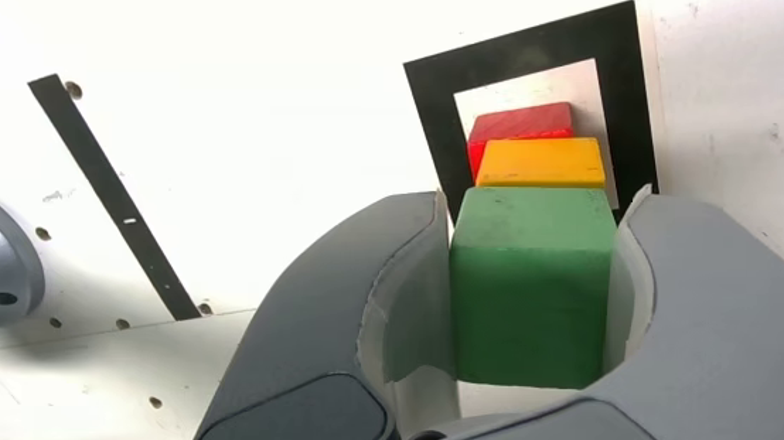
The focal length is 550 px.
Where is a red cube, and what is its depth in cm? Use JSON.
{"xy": [546, 120], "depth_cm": 22.0}
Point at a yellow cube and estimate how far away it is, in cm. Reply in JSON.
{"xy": [512, 161], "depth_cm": 18.6}
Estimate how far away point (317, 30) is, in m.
0.240
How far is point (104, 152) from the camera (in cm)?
28.8
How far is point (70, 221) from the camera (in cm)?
31.5
